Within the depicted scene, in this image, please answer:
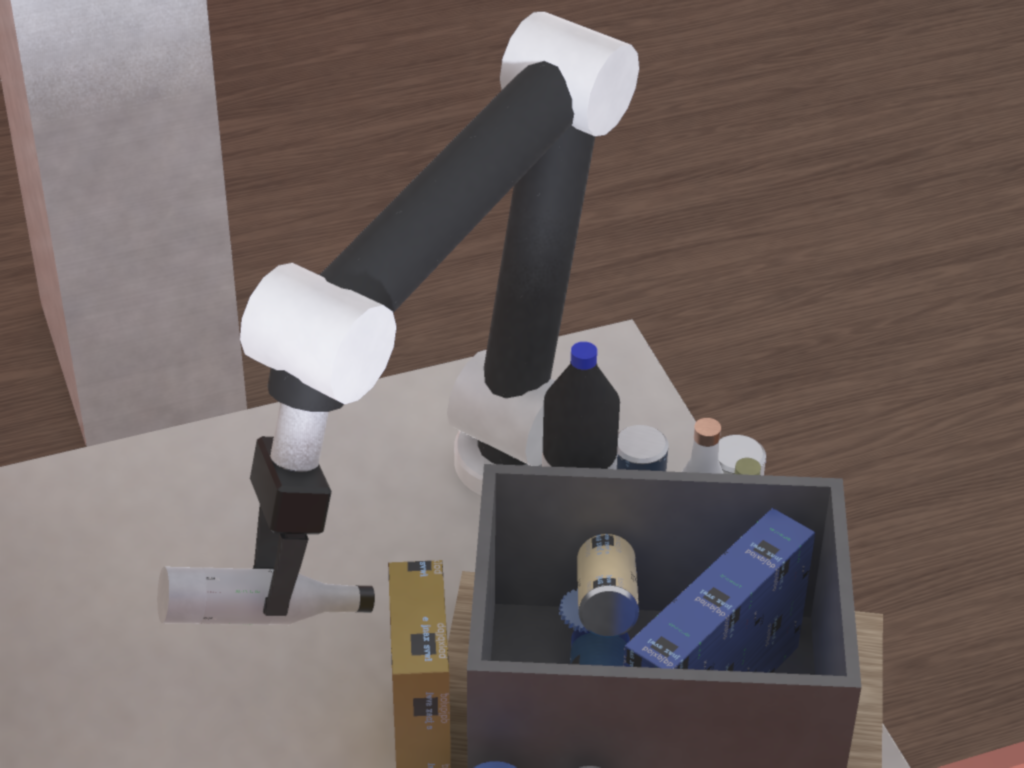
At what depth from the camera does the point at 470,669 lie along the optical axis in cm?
220.4

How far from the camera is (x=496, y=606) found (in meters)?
2.56

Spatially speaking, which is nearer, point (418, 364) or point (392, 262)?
point (392, 262)

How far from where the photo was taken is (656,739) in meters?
2.26

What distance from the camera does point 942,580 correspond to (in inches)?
134.67

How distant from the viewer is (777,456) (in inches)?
142.72

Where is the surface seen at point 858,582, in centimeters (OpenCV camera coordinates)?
(54.6, 31.3, 341.6)

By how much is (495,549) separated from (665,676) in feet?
1.19

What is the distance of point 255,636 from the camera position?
8.285 ft

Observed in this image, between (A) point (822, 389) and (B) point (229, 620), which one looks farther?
(A) point (822, 389)

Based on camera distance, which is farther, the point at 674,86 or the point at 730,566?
the point at 674,86

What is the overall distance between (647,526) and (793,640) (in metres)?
0.22

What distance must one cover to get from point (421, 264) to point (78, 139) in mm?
1125

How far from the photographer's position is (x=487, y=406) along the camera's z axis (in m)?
2.63

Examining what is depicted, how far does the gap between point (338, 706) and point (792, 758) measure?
522mm

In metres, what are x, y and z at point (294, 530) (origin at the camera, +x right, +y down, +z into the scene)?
(-0.225, 0.152, 2.246)

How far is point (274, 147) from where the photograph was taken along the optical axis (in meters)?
4.26

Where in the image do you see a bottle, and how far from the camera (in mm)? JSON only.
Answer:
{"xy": [248, 597], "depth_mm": 2306}
